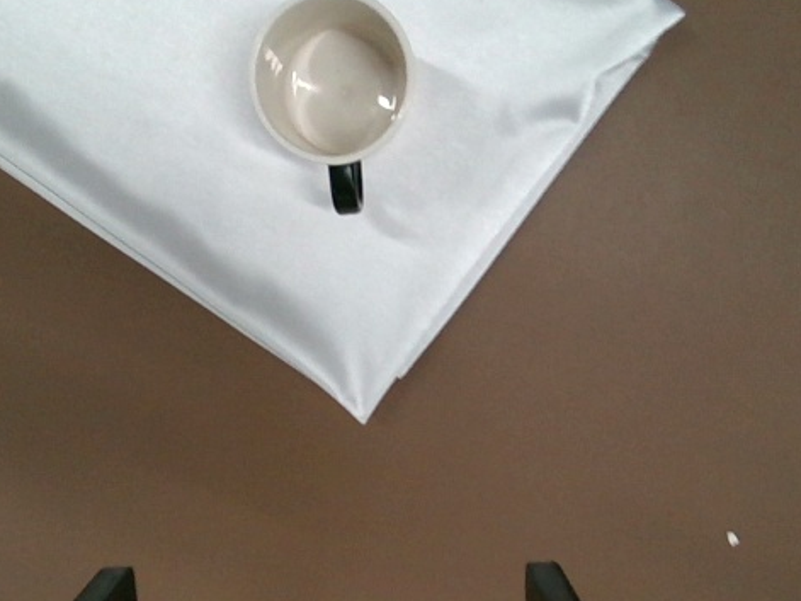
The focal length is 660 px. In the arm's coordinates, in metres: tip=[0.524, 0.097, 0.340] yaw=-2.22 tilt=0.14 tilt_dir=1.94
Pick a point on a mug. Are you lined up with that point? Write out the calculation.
Mug: at (332, 60)
Going straight down, the gripper lands at: (390, 308)
Offset right in the image: about -0.040 m
Offset up in the image: about 0.170 m
Image right, in the arm's axes = (cos(yaw), sin(yaw)) = (cos(-2.22), sin(-2.22)) = (-0.605, -0.797)
Image up, in the arm's axes = (-sin(yaw), cos(yaw)) = (0.797, -0.605)
Move = offset right * image right + offset up * image up = -0.040 * (-0.605, -0.797) + 0.170 * (0.797, -0.605) = (0.160, -0.071) m
Goal = tip + move = (0.524, 0.097) + (0.160, -0.071) = (0.684, 0.026) m
Length of the move = sqrt(0.160^2 + (-0.071)^2) = 0.175 m
Lined up (within 0.02 m)? 0.175 >= 0.02, so no
